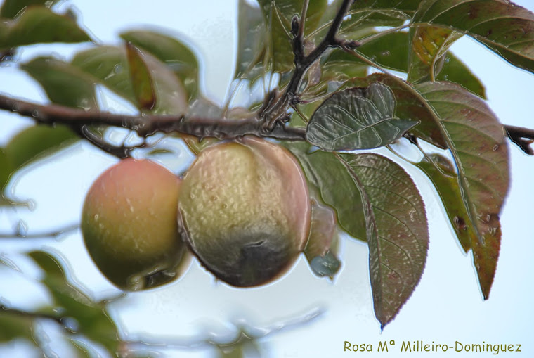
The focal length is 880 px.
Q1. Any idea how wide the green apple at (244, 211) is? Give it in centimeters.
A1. 6.3 centimeters

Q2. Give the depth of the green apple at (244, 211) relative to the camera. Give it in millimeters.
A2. 370 millimeters

